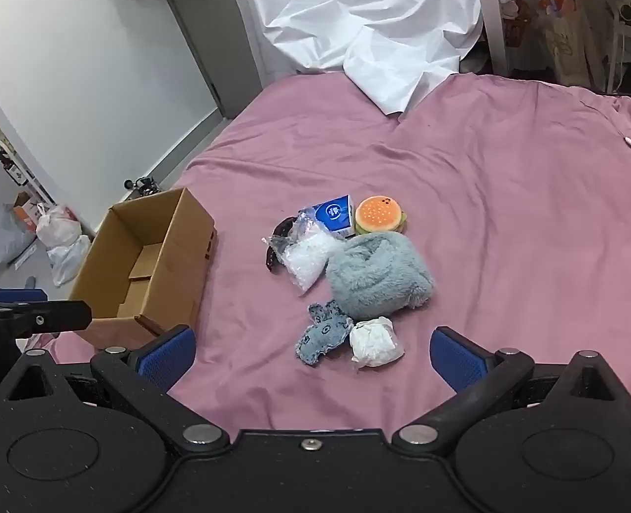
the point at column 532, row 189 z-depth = 406 mm
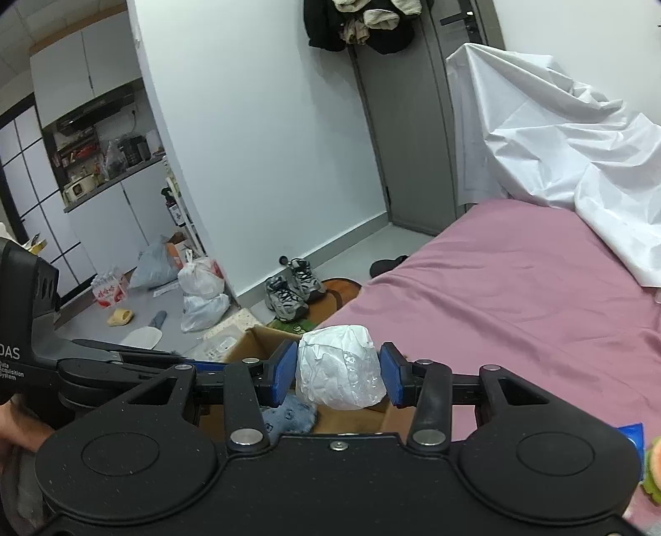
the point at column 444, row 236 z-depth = 512 mm
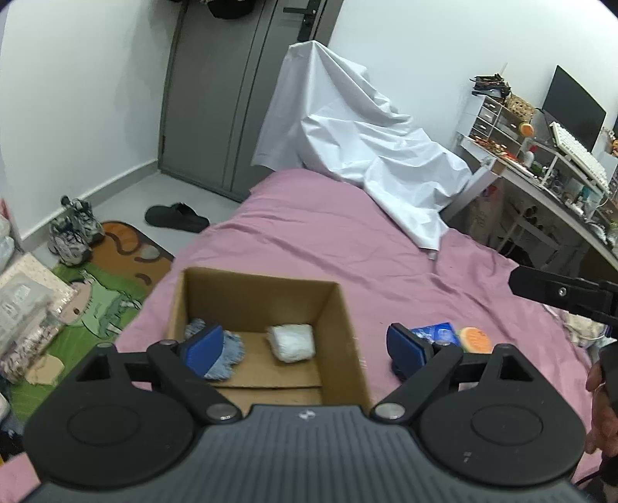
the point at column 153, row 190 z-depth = 1332 mm
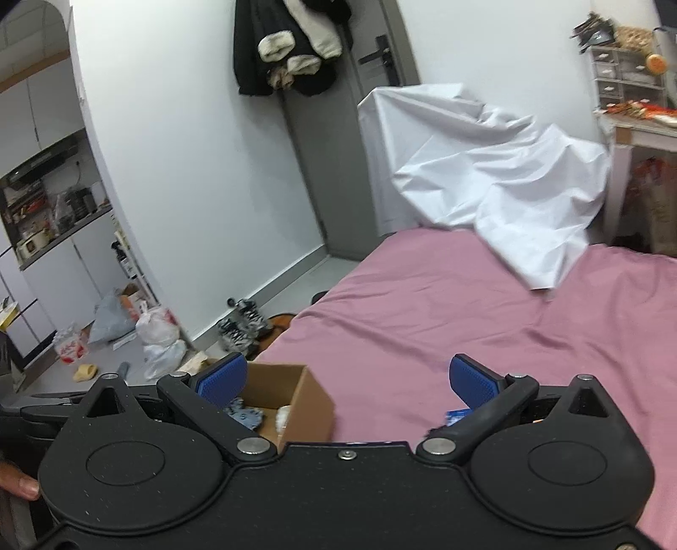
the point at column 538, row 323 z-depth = 377 mm
